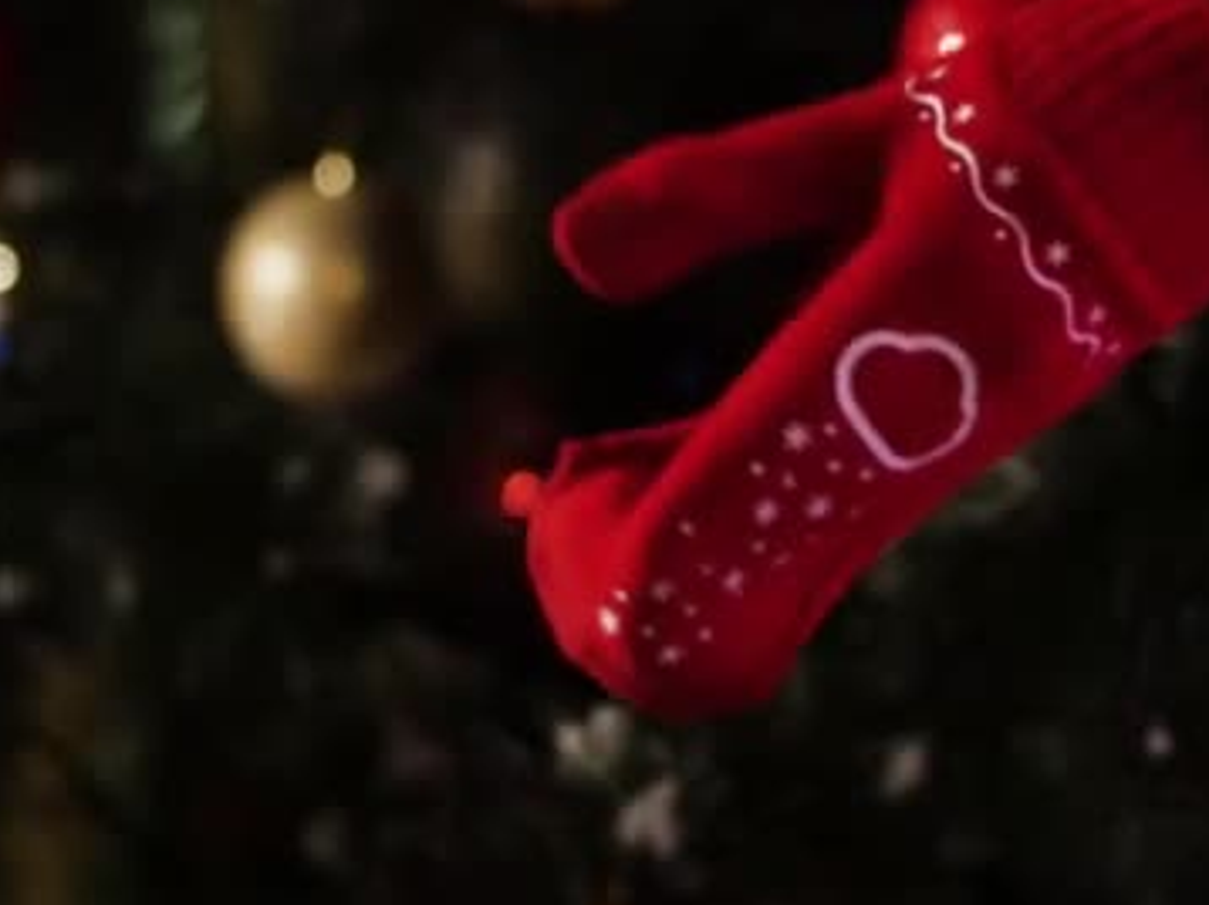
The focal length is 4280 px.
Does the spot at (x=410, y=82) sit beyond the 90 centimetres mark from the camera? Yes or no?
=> Yes.
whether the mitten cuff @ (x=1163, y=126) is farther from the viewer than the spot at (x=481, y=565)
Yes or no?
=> No.
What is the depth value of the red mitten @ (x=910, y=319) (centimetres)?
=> Maybe 103.0 centimetres.
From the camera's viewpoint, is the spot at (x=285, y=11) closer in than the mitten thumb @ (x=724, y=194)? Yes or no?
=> No.
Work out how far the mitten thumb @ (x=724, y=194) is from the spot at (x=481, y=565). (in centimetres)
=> Somewhere around 81.8 centimetres.
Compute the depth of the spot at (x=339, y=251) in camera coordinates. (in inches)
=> Roughly 68.5 inches from the viewpoint.
